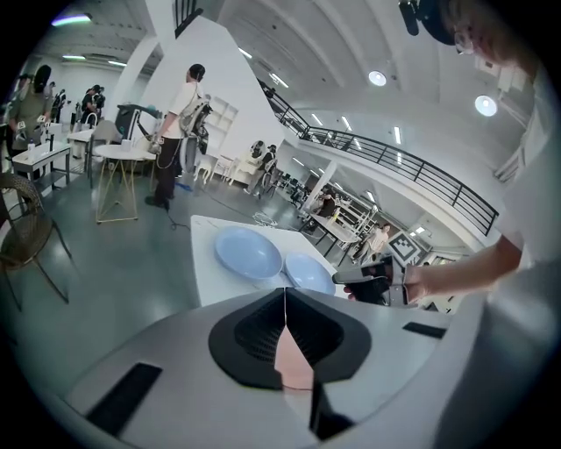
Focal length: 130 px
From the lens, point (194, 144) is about 4.1 feet away.
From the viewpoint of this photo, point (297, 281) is 1.6 feet away.
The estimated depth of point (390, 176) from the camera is 10.1 feet.
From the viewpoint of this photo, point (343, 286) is 2.0 feet away.
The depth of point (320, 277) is 1.9 feet.
